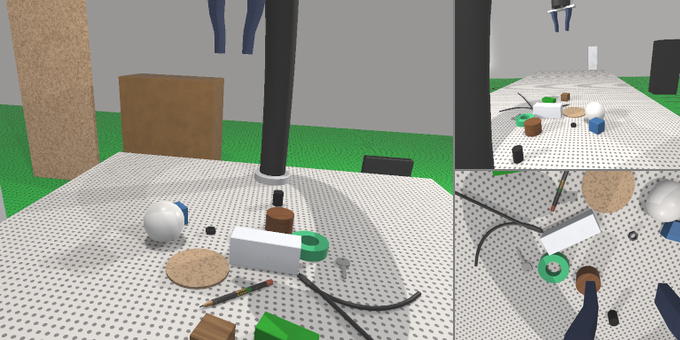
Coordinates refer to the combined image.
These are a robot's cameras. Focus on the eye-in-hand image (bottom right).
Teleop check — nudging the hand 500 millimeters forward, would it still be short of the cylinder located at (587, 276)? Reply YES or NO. NO
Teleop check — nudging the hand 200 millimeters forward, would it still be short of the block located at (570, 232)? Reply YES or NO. YES
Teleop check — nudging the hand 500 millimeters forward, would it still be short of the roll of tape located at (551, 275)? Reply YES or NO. NO
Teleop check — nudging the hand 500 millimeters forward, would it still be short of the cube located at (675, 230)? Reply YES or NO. NO
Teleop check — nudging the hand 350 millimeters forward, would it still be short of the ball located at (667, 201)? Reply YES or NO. NO
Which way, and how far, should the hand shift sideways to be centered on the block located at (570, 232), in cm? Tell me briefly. Taken left-right from the claw, the block located at (570, 232) is located 4.1 centimeters left.
